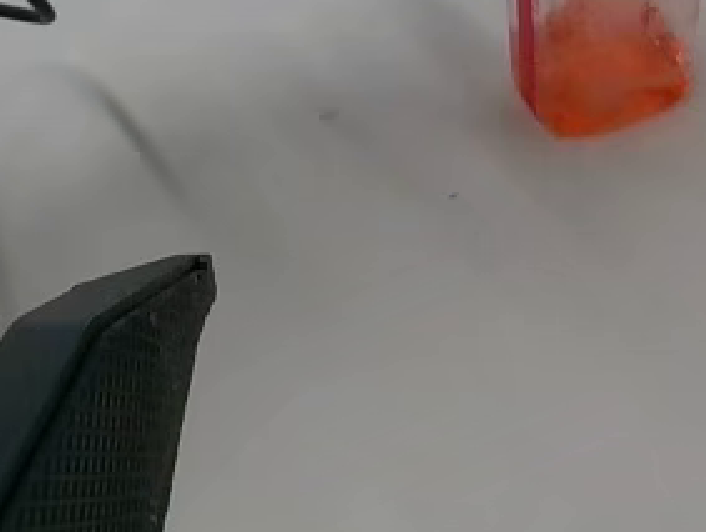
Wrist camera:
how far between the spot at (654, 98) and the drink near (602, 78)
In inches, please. 0.9 in.
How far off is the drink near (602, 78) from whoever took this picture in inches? 12.3 in.
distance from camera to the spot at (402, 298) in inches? 11.2 in.
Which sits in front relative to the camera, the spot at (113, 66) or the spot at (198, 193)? The spot at (198, 193).
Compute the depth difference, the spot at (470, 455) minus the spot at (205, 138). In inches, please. -4.0 in.
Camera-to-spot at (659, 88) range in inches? 12.5 in.
